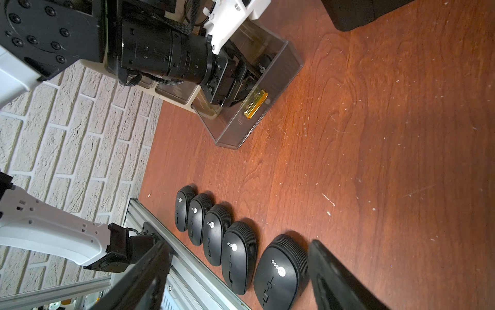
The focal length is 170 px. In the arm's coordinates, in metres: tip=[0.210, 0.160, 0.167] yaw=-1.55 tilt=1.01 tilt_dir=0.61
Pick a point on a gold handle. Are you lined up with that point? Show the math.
Gold handle: pixel (256, 105)
Going straight down, the gripper lands at: (330, 232)
Error right in the image ≈ -0.078 m
Error up in the image ≈ 0.181 m
Image right, in the arm's axes = (cos(yaw), sin(yaw)) = (cos(-1.55), sin(-1.55)) = (0.021, -1.000)
Image up, in the arm's axes = (-sin(yaw), cos(yaw)) = (1.000, 0.021)
Move = error right · image right + error up · image up = -0.078 · (0.021, -1.000) + 0.181 · (1.000, 0.021) = (0.179, 0.082) m
Goal = tip + move = (0.210, 0.160) + (0.179, 0.082) = (0.389, 0.242) m
Length of the move = √(0.179² + 0.082²) = 0.197 m
Lined up (within 0.02 m)? 0.197 ≥ 0.02, so no
